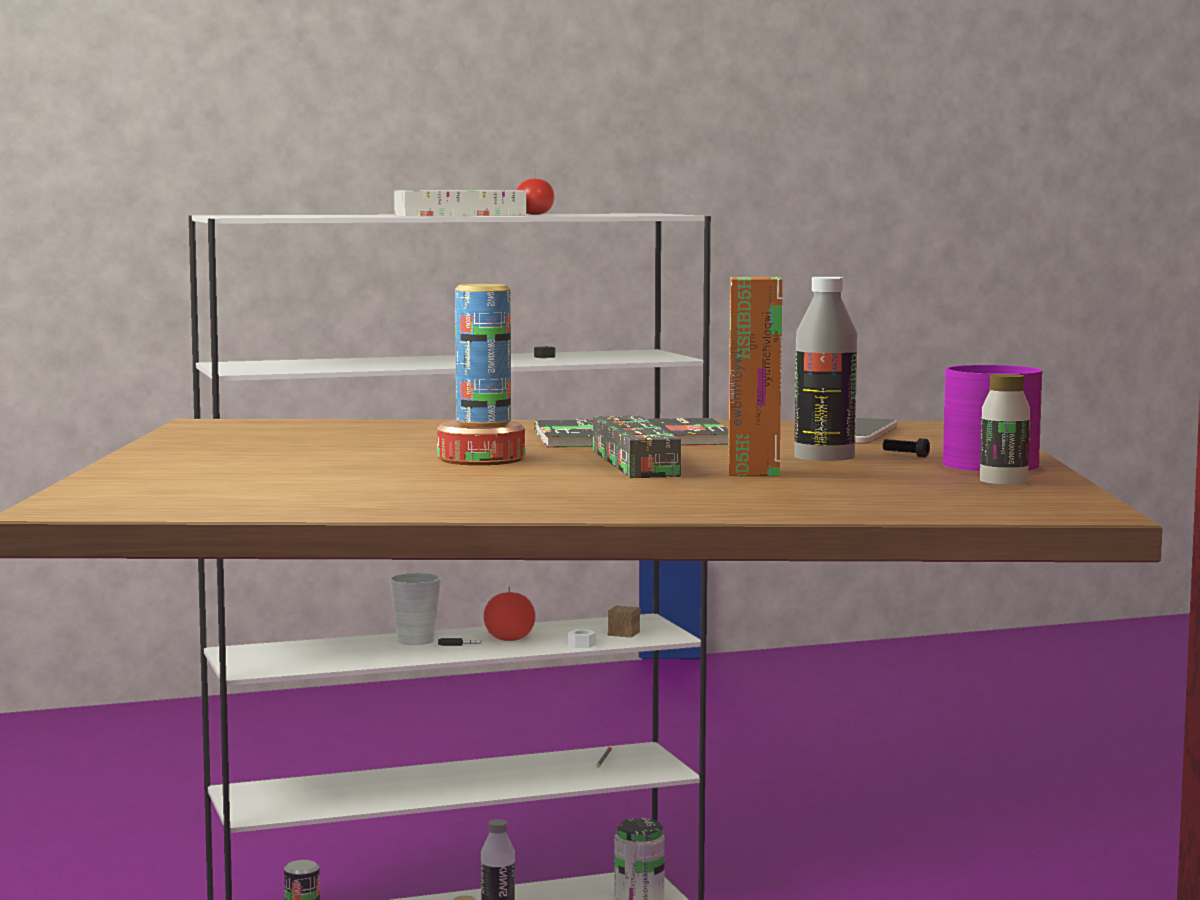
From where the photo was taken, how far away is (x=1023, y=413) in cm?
172.3

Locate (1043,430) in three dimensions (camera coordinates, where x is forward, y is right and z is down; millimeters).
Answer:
(5087, 1168, -51)

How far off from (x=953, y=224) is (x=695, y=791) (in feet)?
6.04

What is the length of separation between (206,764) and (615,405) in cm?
187.3

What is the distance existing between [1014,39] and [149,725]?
8.882ft

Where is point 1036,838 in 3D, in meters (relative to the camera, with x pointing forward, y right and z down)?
(3.495, 0.790, 0.703)

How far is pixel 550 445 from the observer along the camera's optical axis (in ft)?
6.43

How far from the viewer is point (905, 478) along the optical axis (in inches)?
69.32

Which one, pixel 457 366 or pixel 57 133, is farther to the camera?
pixel 57 133

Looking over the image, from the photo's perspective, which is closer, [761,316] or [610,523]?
[610,523]

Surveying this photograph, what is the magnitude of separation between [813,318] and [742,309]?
137mm

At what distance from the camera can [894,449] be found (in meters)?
1.91

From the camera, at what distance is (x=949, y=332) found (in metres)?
4.96

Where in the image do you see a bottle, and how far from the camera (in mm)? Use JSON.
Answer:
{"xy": [826, 377], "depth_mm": 1859}

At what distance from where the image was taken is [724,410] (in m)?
4.78

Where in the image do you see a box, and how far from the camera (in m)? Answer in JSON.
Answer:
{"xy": [637, 446], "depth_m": 1.755}

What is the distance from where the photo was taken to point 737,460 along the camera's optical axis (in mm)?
1769

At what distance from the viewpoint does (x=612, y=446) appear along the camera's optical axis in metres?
1.83

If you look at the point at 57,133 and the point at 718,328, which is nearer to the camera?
the point at 57,133
